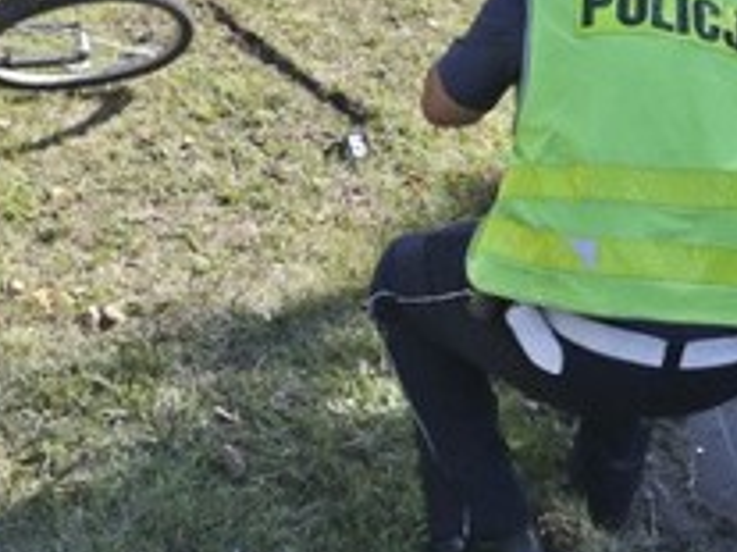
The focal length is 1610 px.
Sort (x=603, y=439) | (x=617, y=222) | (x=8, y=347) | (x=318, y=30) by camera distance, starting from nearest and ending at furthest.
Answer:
1. (x=617, y=222)
2. (x=603, y=439)
3. (x=8, y=347)
4. (x=318, y=30)

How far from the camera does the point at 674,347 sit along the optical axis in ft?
9.18

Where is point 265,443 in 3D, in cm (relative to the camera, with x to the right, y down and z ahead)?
(-25, 40, 386)

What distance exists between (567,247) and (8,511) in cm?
150

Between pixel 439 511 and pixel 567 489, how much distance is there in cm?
53

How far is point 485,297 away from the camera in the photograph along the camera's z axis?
291 centimetres

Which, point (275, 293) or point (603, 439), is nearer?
point (603, 439)

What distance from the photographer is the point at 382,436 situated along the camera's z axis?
391 cm

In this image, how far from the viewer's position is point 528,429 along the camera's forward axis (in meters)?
3.99

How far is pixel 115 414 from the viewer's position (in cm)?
395

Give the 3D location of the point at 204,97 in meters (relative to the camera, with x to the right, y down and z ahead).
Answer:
(-0.62, -0.68, 6.20)

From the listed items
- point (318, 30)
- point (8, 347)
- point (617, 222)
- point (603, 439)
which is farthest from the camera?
point (318, 30)

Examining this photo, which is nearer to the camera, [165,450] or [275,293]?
[165,450]

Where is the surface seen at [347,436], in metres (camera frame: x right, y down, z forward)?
(-0.05, 0.39, 3.90)

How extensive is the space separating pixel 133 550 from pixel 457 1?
4882 mm

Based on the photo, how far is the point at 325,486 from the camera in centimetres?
370

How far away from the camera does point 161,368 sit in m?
4.20

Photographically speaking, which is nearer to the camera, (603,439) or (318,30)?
(603,439)

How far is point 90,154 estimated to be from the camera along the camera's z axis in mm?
5553

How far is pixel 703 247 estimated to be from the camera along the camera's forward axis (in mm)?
2731

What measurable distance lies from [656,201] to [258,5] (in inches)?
198

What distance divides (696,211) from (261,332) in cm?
193

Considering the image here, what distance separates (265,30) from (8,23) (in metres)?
1.67
